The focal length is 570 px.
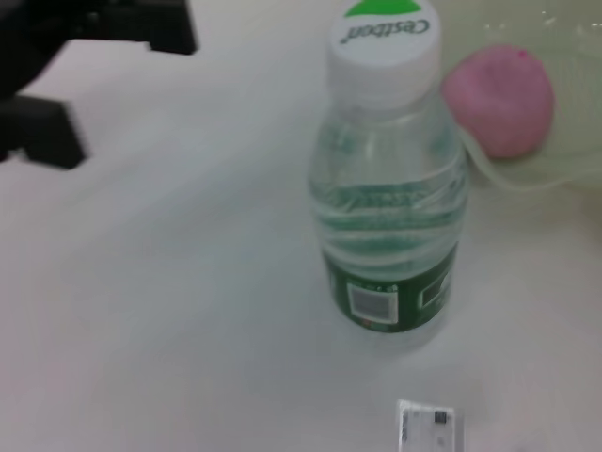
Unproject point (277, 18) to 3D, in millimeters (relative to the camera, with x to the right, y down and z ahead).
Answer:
(-23, -162, 444)

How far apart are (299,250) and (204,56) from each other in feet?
0.627

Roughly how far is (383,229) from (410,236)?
11mm

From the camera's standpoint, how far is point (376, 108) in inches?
6.37

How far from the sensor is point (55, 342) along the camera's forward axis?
1.040ft

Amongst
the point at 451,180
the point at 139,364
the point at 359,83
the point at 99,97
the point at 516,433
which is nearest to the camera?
the point at 359,83

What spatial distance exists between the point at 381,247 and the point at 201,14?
32.7 centimetres

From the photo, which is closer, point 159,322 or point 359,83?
point 359,83

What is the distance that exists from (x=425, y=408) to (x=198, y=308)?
13.1 centimetres

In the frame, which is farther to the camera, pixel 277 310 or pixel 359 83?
pixel 277 310

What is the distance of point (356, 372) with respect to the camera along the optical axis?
0.284m

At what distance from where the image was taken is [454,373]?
278 mm

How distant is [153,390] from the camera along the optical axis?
11.56 inches

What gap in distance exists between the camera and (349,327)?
29.7cm

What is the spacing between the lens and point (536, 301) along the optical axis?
29.2 centimetres

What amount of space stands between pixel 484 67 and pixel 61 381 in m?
0.284

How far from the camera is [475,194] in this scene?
0.332 m

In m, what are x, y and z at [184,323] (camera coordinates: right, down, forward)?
(-0.067, 0.053, 0.312)

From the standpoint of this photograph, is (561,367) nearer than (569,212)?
Yes

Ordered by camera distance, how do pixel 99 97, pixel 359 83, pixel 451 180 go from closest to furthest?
pixel 359 83
pixel 451 180
pixel 99 97

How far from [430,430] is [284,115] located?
0.224 m

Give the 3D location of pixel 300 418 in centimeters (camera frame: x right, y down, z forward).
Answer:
(-0.3, 9.2, 27.6)

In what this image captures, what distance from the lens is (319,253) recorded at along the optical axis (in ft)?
1.064
